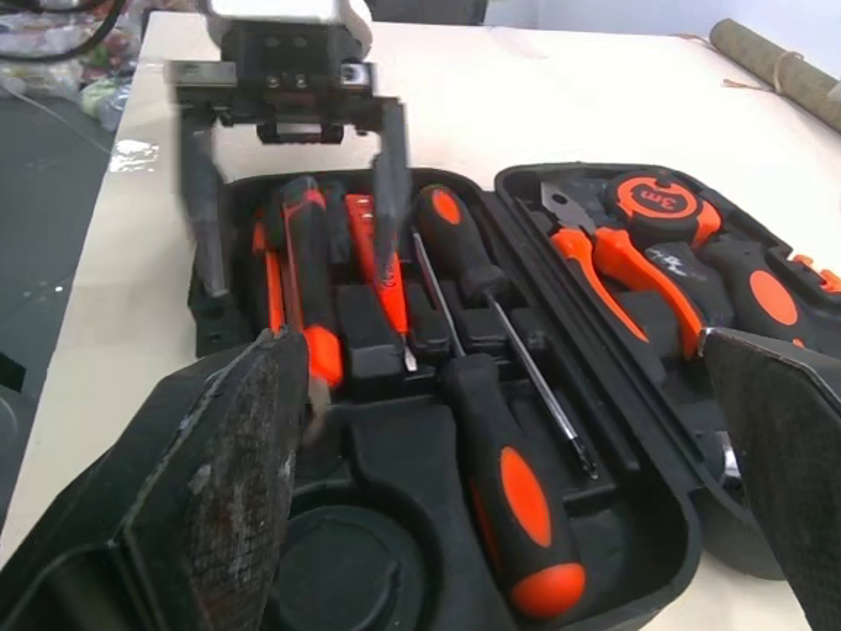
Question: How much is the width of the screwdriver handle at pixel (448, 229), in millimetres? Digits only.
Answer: 26

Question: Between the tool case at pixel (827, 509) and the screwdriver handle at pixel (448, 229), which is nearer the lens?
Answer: tool case

